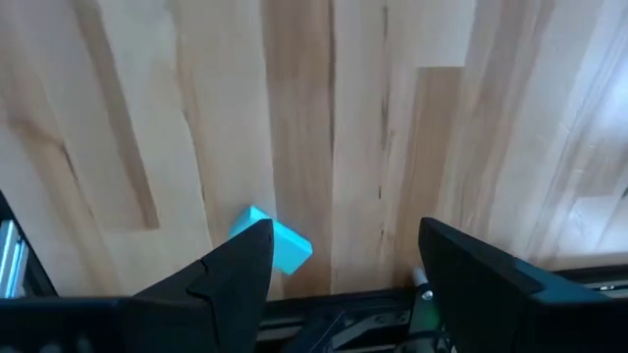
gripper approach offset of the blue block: 12 centimetres
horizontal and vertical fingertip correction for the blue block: 3 centimetres to the left; 8 centimetres down
